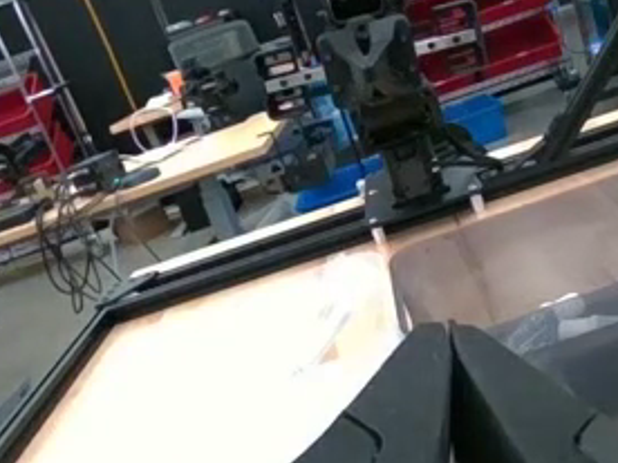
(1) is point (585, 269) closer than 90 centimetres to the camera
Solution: Yes
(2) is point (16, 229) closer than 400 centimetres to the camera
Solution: Yes
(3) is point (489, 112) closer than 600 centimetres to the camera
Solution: Yes
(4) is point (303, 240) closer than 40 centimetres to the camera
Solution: No
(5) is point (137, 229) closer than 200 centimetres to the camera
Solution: No
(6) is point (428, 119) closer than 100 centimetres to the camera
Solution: Yes
